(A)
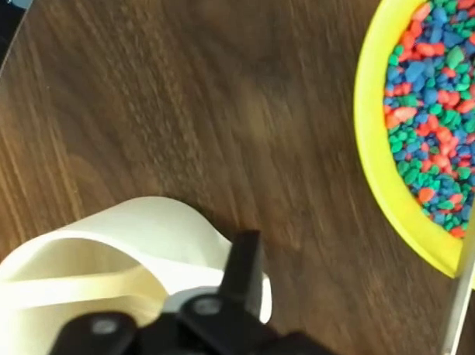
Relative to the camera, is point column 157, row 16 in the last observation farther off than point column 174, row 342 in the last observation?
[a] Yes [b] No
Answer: a
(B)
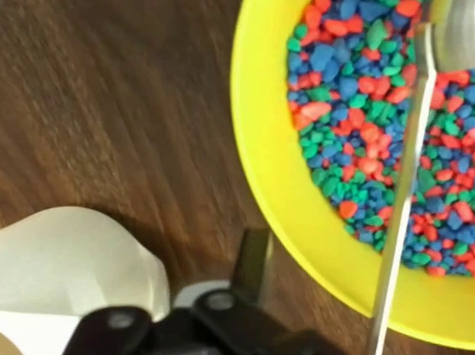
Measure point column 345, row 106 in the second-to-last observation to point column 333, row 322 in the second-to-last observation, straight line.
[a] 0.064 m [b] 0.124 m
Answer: b
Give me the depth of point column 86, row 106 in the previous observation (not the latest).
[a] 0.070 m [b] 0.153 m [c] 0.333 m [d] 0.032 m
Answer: c
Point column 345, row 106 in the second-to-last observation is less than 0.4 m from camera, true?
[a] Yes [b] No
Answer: a
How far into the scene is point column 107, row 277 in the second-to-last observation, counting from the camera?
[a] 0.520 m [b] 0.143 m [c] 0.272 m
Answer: c
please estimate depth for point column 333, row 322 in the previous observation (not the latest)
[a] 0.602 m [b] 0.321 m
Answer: b
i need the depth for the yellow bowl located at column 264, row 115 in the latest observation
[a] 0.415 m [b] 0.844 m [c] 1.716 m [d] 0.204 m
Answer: d
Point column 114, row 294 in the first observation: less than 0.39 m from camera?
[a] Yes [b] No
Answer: a
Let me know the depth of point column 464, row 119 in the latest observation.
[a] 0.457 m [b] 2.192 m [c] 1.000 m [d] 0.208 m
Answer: d
